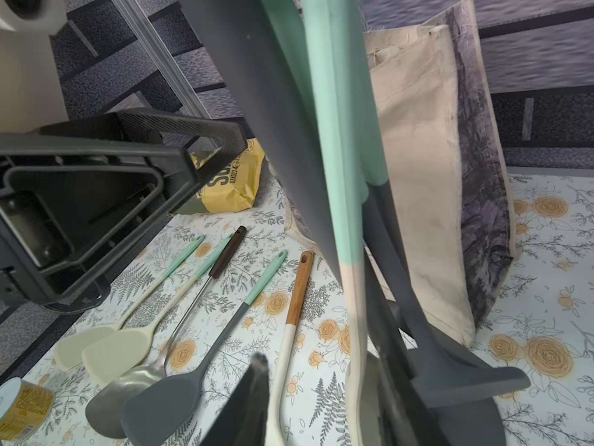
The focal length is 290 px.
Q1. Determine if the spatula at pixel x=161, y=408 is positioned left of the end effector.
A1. Yep.

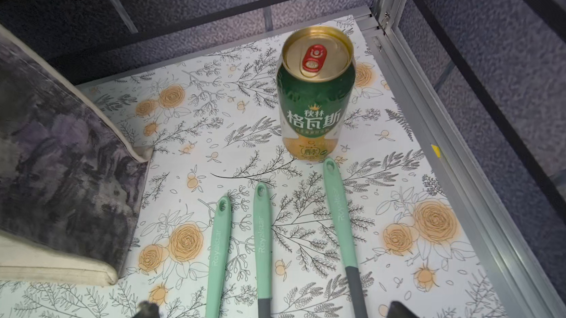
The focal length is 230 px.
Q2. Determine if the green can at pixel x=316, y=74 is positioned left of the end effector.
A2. Nope.

